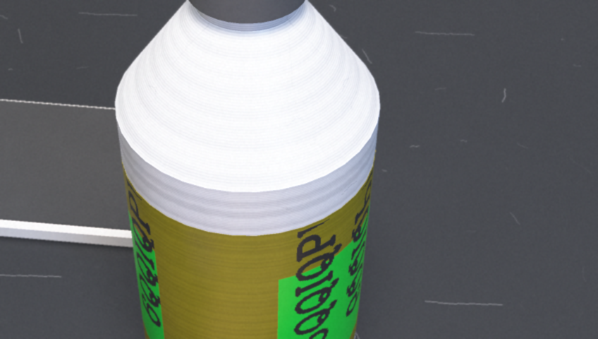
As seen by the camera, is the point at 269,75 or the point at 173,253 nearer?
the point at 269,75

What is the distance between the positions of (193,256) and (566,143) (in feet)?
0.696

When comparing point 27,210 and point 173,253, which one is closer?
point 173,253

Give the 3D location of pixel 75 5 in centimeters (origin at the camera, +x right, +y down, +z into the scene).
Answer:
(-10.5, -7.7, 48.3)

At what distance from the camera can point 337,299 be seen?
0.963 ft

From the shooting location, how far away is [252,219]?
253 mm

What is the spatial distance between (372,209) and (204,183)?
0.157m

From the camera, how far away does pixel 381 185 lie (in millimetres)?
403

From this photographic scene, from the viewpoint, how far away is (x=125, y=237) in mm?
372

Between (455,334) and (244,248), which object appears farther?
(455,334)

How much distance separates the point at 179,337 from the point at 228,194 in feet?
0.224

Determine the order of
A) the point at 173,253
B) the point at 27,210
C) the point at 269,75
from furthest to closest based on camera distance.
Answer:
the point at 27,210, the point at 173,253, the point at 269,75

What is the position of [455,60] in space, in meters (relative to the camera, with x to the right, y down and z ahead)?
(0.071, -0.049, 0.461)

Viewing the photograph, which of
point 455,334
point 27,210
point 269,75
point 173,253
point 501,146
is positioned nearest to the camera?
point 269,75

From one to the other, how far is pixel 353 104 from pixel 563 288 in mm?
150

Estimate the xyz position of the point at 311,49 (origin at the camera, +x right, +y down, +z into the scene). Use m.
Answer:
(0.003, -0.029, 0.248)

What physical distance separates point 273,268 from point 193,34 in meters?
0.065

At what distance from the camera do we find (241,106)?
242 mm

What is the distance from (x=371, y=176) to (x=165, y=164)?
6.0 cm

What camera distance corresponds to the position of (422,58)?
0.461 m

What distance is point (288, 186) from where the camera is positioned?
24.7 centimetres

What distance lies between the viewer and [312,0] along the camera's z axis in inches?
19.31

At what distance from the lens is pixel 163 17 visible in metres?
0.478
